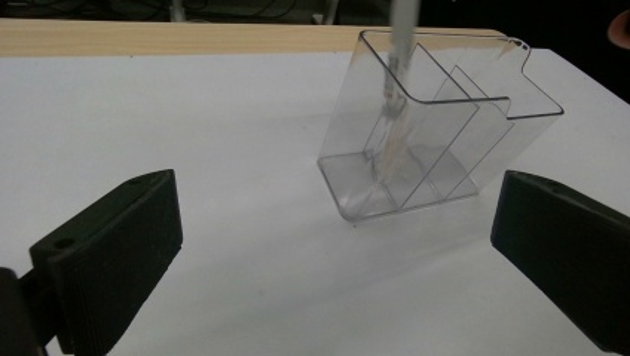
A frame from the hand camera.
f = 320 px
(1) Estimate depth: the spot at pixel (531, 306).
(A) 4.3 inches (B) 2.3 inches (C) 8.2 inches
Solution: (C)
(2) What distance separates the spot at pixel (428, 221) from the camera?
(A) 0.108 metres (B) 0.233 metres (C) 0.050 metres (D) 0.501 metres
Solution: (B)
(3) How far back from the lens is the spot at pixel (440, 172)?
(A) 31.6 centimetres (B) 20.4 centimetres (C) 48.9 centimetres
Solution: (B)
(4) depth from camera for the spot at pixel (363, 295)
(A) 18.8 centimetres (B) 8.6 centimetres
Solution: (A)
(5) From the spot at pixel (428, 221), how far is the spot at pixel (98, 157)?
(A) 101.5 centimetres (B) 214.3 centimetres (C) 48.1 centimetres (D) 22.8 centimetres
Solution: (D)
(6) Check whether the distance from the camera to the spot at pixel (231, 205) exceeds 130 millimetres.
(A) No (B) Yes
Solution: (B)
